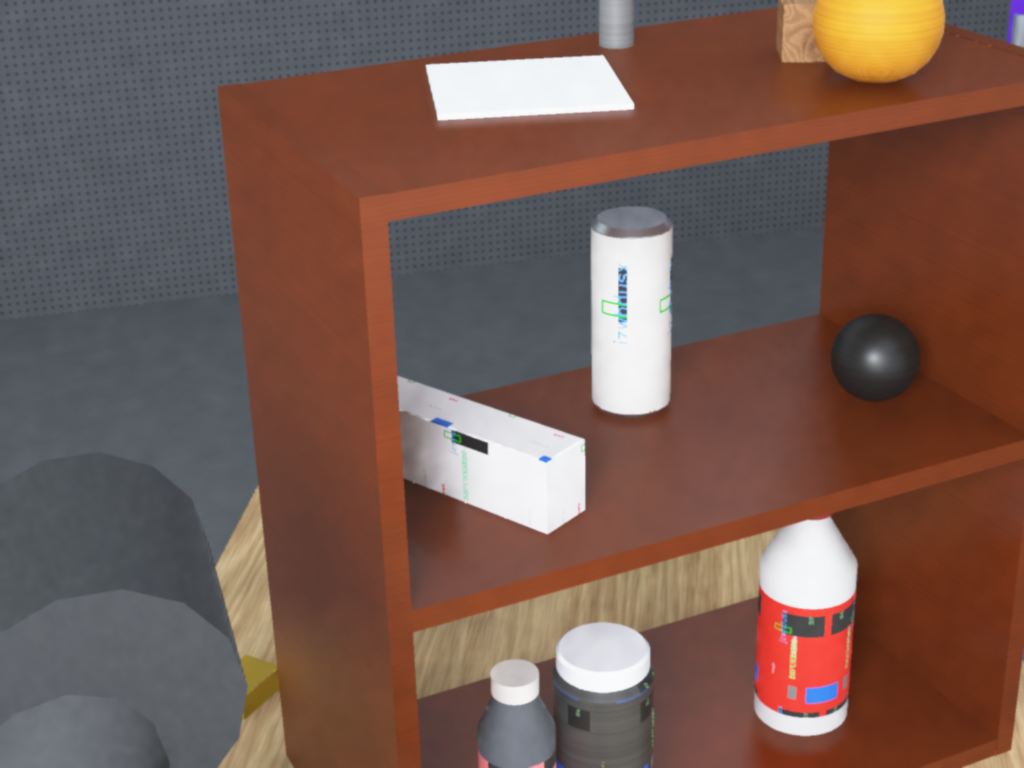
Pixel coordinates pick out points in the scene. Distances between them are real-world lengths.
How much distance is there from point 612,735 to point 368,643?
0.637ft

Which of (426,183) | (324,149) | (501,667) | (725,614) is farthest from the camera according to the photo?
(725,614)

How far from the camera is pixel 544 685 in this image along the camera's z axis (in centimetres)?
126.2

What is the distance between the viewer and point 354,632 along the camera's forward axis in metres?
0.98

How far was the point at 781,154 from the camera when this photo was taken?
422.9 centimetres

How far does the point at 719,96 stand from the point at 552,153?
139 mm

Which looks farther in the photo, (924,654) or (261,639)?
(261,639)

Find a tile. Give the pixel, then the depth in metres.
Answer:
[525,87], 0.977 metres

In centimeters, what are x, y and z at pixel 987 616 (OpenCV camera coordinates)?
(33.1, 16.2, 116.9)

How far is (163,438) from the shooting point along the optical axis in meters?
3.34

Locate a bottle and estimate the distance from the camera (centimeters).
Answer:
(516, 721), 104.0 centimeters

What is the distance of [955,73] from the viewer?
991 millimetres

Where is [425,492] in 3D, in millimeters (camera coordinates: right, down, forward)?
(-54, 67, 1042)

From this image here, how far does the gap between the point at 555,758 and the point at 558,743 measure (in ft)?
0.08

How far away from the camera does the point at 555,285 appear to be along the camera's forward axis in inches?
158.32

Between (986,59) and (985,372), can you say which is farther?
(985,372)

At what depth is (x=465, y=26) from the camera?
389.7 cm

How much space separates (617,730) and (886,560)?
1.015ft

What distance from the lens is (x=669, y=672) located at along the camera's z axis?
1273 millimetres
